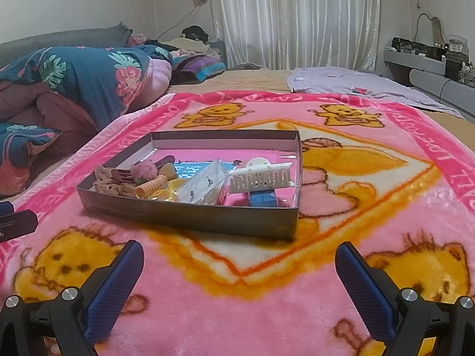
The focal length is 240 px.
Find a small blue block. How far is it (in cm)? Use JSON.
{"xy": [259, 198], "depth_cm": 25.3}
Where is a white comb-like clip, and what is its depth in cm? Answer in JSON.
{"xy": [259, 176], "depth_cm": 25.6}
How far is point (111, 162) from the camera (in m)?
0.361
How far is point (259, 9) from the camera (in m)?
2.200
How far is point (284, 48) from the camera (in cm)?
240.8
